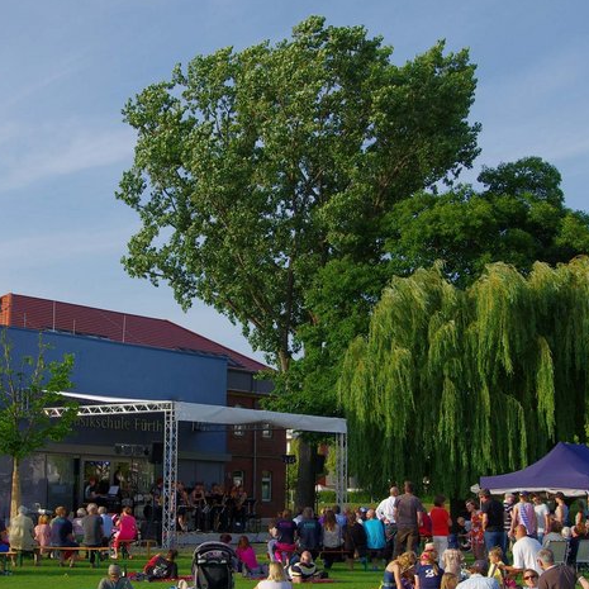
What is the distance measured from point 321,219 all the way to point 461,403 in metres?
9.15

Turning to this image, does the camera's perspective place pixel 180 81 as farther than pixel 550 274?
Yes

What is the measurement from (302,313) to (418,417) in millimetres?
10584

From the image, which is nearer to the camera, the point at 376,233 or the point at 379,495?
the point at 379,495

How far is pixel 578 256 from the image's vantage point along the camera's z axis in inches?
1375

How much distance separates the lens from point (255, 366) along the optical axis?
4979 cm

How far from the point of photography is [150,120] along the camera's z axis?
140 feet

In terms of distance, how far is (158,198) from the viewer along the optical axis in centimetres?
4195

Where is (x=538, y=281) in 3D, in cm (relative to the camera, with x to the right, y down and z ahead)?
(668, -34, 3242)

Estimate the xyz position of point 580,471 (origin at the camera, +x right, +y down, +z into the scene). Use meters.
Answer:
(5.73, 3.55, 23.59)

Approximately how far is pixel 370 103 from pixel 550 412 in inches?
518

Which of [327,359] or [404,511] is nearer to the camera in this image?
[404,511]

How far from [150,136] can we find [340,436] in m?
16.5

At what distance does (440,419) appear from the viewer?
3116cm

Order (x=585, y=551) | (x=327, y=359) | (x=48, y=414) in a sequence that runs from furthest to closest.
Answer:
(x=327, y=359), (x=48, y=414), (x=585, y=551)

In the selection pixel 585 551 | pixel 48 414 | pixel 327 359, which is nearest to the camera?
pixel 585 551

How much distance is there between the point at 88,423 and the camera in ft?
112

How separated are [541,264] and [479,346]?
3.40m

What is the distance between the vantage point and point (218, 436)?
39599 mm

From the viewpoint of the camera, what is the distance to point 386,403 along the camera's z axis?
31.4 m

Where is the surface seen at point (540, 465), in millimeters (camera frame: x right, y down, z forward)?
(5124, 3569, 24564)

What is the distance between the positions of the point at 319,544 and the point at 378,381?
923 cm

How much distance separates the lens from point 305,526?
22.9m
